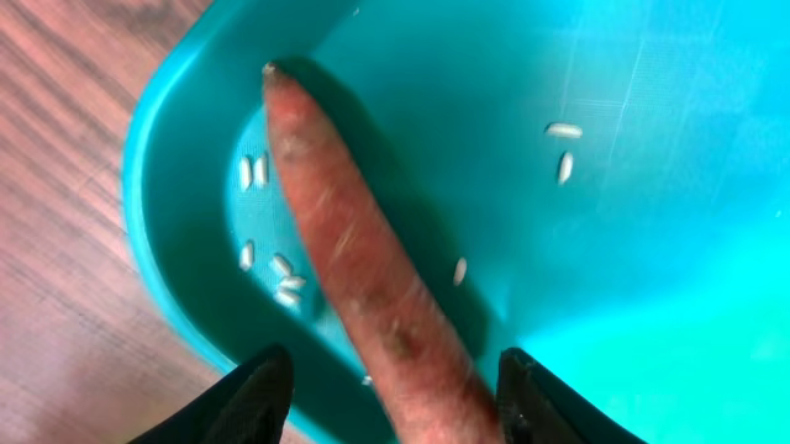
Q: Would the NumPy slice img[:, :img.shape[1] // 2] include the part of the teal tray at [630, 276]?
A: no
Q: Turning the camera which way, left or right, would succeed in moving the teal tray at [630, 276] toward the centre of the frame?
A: right
